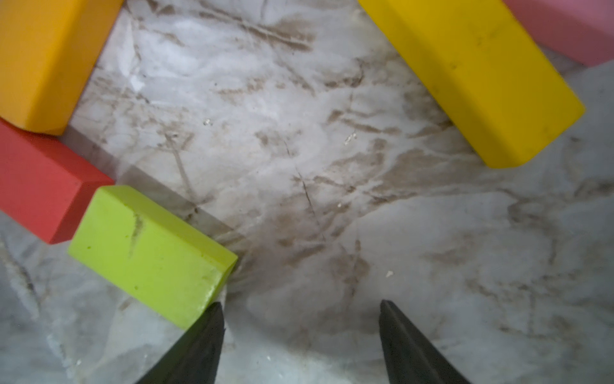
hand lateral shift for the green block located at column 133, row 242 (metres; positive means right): -0.065
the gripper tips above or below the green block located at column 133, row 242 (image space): below
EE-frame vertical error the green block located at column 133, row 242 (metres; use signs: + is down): -0.035
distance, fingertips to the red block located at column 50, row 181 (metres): 0.115
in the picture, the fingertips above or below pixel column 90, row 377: above
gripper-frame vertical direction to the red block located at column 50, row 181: up
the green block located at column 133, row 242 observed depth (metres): 0.082
